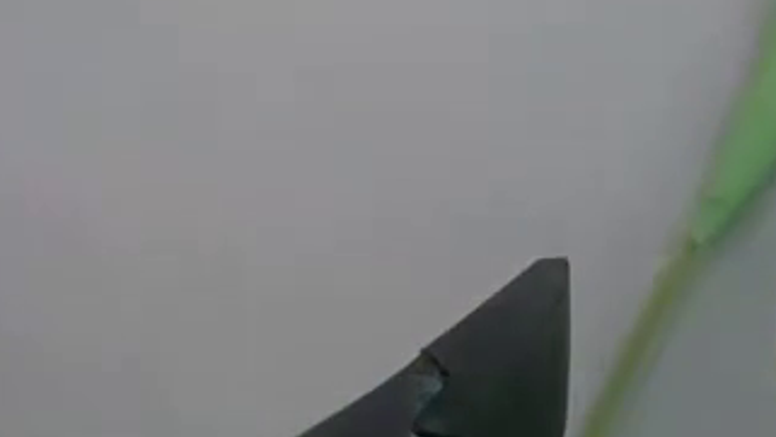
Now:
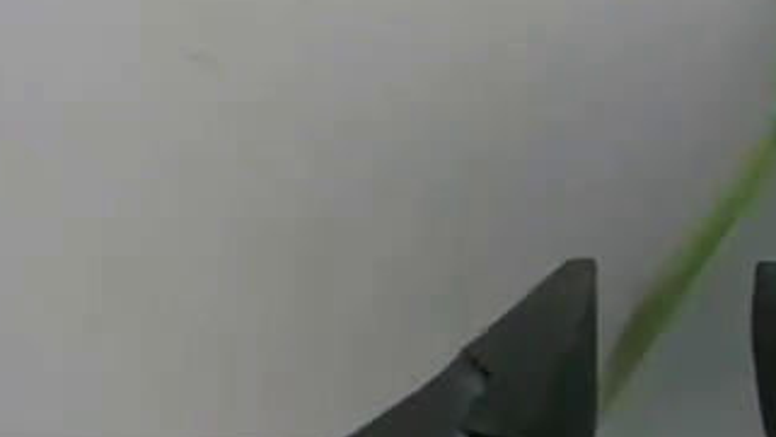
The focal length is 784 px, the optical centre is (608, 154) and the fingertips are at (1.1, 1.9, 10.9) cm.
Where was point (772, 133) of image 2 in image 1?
[683, 248]
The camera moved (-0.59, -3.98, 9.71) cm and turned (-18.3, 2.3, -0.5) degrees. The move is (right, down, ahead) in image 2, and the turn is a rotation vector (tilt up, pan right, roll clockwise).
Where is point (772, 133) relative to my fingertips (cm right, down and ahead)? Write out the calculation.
Same point in image 1: (683, 248)
Lens distortion: small
Without the rotation = (683, 248) rotated by (18.3, -2.3, 0.5) degrees = (652, -4)
Disparity in y = -4 - 133 = -137 px
Pixels from centre = -4 - 154 = -158 px
Depth = (focal length · move down - pixels from centre · move ahead) / disparity = (784 · (-3.98) - (-158) · 9.71) / (-137) = (-3120.32 - (-1534.18)) / (-137) = -1586.14 / (-137) = 11.6 cm
Right of the camera = (x - centre x) · depth / focal length = (772 - 608) · 11.6 / 784 = 2.4 cm
Down from the camera = (y - centre y) · depth / focal length = (133 - 154) · 11.6 / 784 = -0.3 cm
Offset = (right, down, depth) - fingertips = (2.4, -0.3, 11.6) - (1.1, 1.9, 10.9) = (1.3, -2.2, 0.7) cm
Between the fingers? maybe
